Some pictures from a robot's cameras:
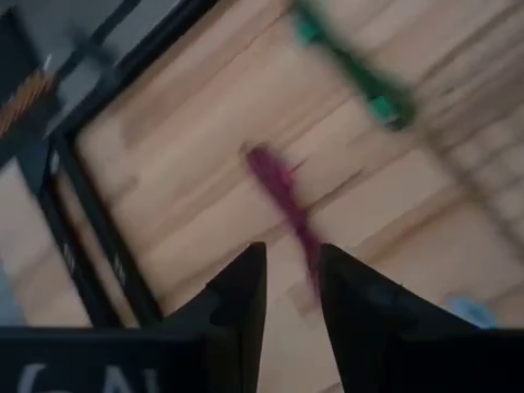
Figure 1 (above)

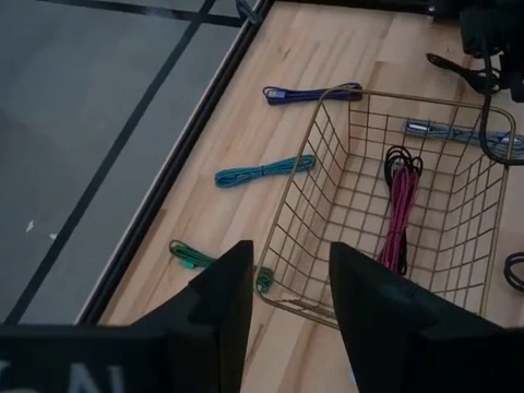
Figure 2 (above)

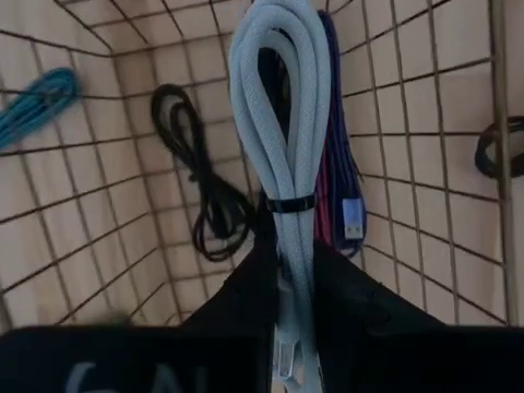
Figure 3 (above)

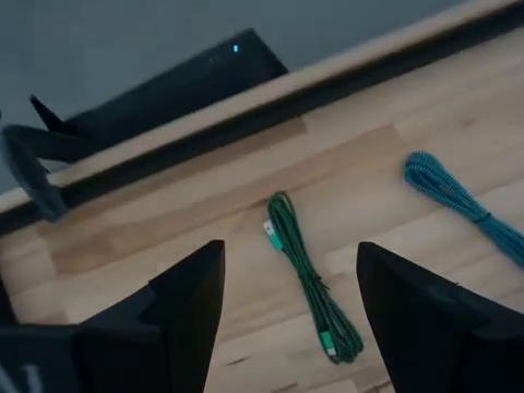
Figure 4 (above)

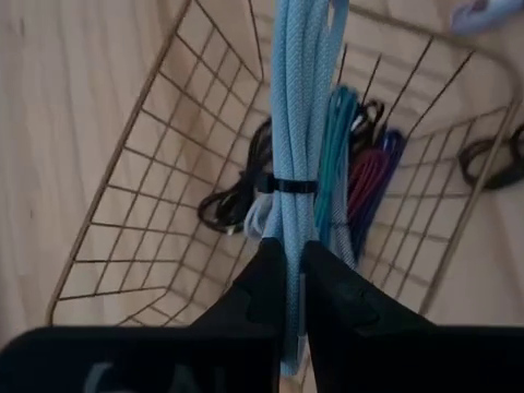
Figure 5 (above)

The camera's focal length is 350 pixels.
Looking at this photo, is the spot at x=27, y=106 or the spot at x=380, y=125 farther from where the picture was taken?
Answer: The spot at x=27, y=106.
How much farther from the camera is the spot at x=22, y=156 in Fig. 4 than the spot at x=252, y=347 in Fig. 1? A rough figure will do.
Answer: 0.25 m.
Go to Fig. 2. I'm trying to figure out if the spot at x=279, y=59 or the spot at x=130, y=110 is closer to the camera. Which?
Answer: The spot at x=279, y=59.
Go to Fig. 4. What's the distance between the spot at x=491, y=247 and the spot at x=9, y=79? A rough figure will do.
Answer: 1.36 m.
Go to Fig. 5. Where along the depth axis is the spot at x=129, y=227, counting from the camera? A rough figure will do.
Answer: 0.34 m.
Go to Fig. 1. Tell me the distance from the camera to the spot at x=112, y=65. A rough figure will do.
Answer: 0.40 m.
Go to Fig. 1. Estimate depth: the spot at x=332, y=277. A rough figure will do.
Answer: 0.09 m.
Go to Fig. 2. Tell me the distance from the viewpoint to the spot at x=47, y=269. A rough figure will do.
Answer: 1.65 m.
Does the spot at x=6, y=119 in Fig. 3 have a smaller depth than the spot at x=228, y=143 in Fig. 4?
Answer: Yes.
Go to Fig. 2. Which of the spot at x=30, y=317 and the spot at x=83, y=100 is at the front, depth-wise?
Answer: The spot at x=30, y=317.
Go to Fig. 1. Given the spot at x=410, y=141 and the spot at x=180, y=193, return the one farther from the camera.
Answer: The spot at x=180, y=193.
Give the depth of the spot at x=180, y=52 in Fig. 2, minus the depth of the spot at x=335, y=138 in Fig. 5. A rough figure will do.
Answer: 1.70 m.
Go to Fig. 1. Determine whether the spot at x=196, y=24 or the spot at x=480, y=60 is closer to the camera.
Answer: The spot at x=480, y=60.
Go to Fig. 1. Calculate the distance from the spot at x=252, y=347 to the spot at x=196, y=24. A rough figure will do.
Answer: 0.39 m.
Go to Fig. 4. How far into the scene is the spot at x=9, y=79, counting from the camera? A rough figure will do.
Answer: 1.12 m.
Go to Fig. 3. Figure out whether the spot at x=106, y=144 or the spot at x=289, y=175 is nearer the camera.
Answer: The spot at x=289, y=175.
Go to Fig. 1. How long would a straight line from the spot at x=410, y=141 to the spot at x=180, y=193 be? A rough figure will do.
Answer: 0.23 m.
